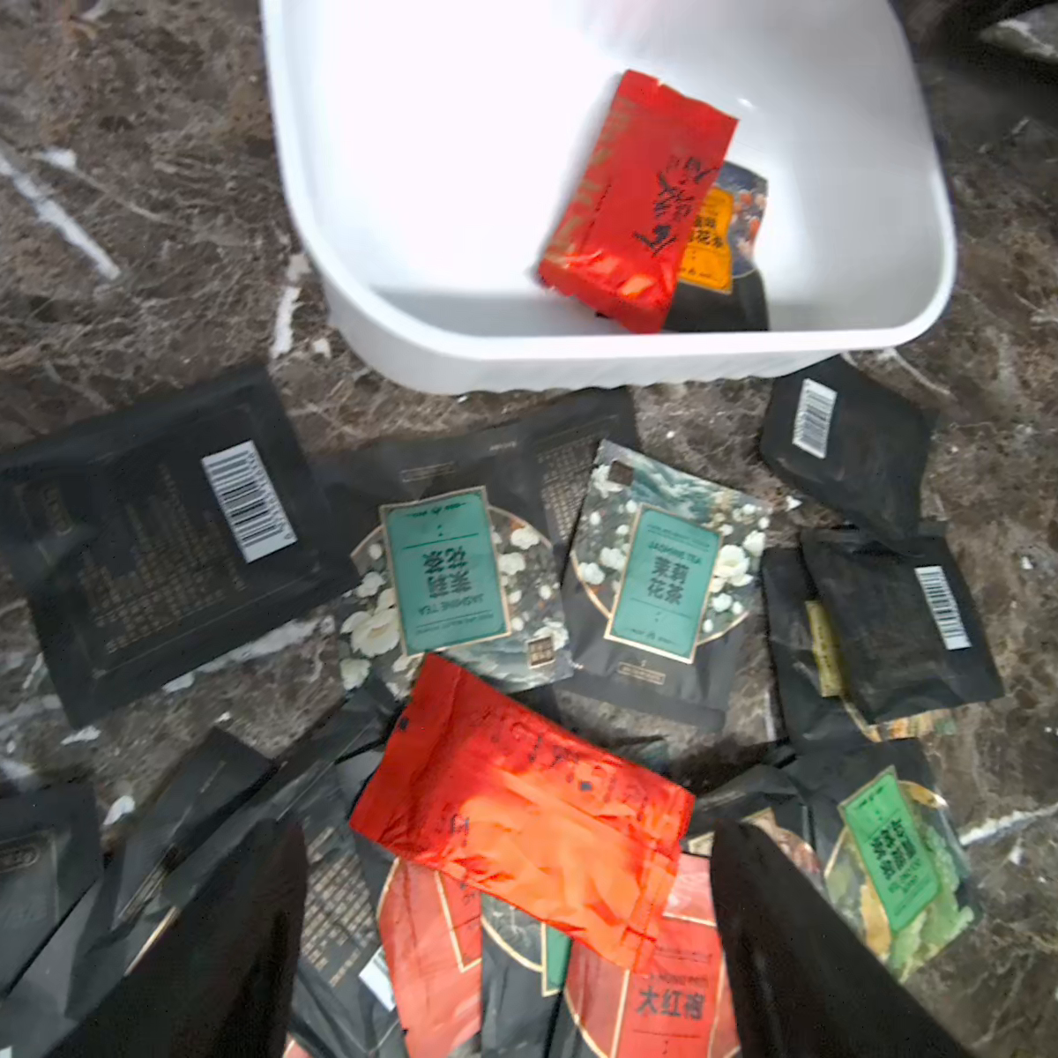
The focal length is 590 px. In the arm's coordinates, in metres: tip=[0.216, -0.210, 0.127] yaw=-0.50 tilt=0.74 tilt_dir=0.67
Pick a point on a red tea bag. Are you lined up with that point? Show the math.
Red tea bag: pixel (622, 236)
Going straight down, the gripper lands at: (419, 751)
Offset right in the picture: about 0.073 m
Offset up in the picture: about 0.178 m
Picture right, in the arm's axes = (cos(yaw), sin(yaw)) = (cos(-0.50), sin(-0.50)) = (0.878, -0.479)
Picture up, in the arm's axes = (-sin(yaw), cos(yaw)) = (0.479, 0.878)
Move = offset right * picture right + offset up * picture up = 0.073 * (0.878, -0.479) + 0.178 * (0.479, 0.878) = (0.149, 0.121) m
Goal = tip + move = (0.216, -0.210) + (0.149, 0.121) = (0.365, -0.089) m
Length of the move = sqrt(0.149^2 + 0.121^2) = 0.192 m
Lined up (within 0.02 m)? 0.192 >= 0.02, so no
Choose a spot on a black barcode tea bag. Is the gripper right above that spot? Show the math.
Black barcode tea bag: pixel (159, 526)
Going straight down, the gripper lands at: (419, 751)
Offset right in the picture: about -0.081 m
Offset up in the picture: about 0.064 m
Picture right, in the arm's axes = (cos(yaw), sin(yaw)) = (cos(-0.50), sin(-0.50)) = (0.878, -0.479)
Picture up, in the arm's axes = (-sin(yaw), cos(yaw)) = (0.479, 0.878)
Move = offset right * picture right + offset up * picture up = -0.081 * (0.878, -0.479) + 0.064 * (0.479, 0.878) = (-0.040, 0.095) m
Goal = tip + move = (0.216, -0.210) + (-0.040, 0.095) = (0.176, -0.115) m
Length of the move = sqrt((-0.040)^2 + 0.095^2) = 0.103 m
Lined up (within 0.02 m)? 0.103 >= 0.02, so no
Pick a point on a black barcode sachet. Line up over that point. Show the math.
Black barcode sachet: pixel (241, 482)
Going straight down, the gripper lands at: (419, 751)
Offset right in the picture: about -0.059 m
Offset up in the picture: about 0.079 m
Picture right, in the arm's axes = (cos(yaw), sin(yaw)) = (cos(-0.50), sin(-0.50)) = (0.878, -0.479)
Picture up, in the arm's axes = (-sin(yaw), cos(yaw)) = (0.479, 0.878)
Move = offset right * picture right + offset up * picture up = -0.059 * (0.878, -0.479) + 0.079 * (0.479, 0.878) = (-0.014, 0.098) m
Goal = tip + move = (0.216, -0.210) + (-0.014, 0.098) = (0.202, -0.112) m
Length of the move = sqrt((-0.014)^2 + 0.098^2) = 0.099 m
Lined up to begin with (within 0.02 m)? 0.099 >= 0.02, so no
